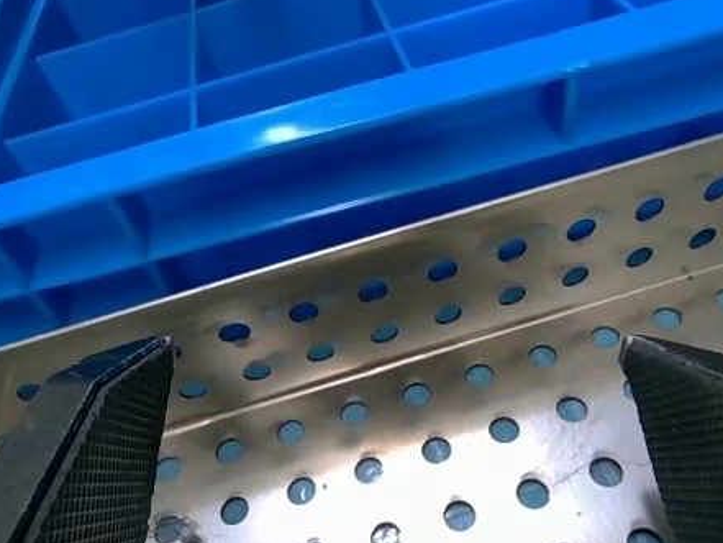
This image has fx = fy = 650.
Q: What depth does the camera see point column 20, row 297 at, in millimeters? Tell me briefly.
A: Looking through the camera, point column 20, row 297 is about 134 mm away.
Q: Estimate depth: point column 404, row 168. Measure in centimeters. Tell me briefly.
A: From the viewpoint of this photo, point column 404, row 168 is 13.6 cm away.
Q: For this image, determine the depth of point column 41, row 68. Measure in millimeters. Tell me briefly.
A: The depth of point column 41, row 68 is 216 mm.
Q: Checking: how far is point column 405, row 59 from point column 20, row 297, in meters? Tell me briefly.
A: Measured point to point, point column 405, row 59 and point column 20, row 297 are 0.110 m apart.
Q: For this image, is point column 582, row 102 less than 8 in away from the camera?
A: Yep.
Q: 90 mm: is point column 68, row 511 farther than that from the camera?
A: Nope.
